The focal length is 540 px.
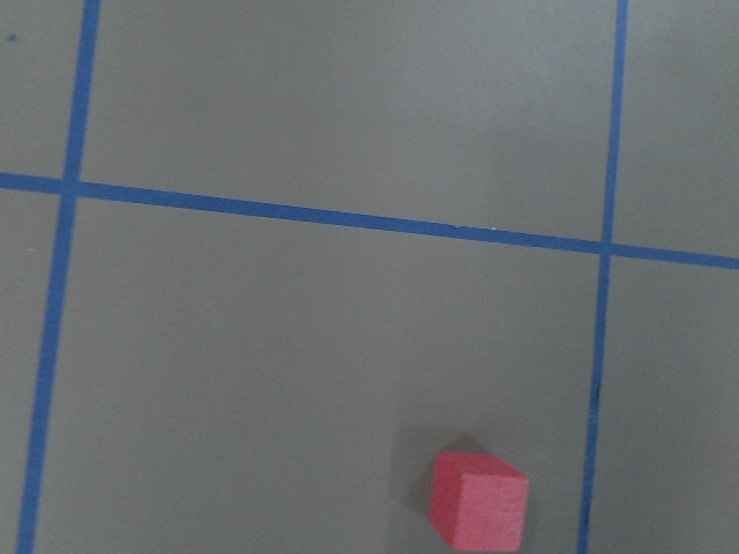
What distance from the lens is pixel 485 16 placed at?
41.8cm

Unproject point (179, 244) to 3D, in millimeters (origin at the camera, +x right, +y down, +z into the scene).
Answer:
(-128, -24, 362)

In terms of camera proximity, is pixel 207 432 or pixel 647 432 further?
pixel 647 432

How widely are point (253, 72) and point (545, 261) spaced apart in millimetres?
263

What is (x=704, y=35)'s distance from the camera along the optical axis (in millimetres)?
468

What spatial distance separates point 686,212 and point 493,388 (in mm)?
231

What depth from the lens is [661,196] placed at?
1.492 ft

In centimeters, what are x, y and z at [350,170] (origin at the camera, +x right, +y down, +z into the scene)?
(-1.4, -8.0, 39.1)

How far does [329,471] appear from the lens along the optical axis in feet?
1.26

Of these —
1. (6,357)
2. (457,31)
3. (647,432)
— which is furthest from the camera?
(647,432)

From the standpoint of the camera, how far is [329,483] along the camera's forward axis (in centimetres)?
38.4

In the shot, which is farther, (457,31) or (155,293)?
(457,31)

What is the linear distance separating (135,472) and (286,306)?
147 mm

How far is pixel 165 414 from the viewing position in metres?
0.36

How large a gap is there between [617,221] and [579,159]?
61mm

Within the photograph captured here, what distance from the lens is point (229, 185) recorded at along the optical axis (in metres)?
0.37

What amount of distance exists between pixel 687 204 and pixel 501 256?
18.2 centimetres

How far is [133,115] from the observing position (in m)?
0.36

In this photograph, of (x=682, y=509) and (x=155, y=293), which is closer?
(x=155, y=293)

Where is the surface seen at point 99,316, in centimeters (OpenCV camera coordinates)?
(-17.6, 2.5, 35.0)

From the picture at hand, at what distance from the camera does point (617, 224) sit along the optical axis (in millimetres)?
444

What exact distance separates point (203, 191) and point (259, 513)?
0.23 meters

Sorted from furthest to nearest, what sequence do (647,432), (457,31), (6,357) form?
(647,432) > (457,31) > (6,357)
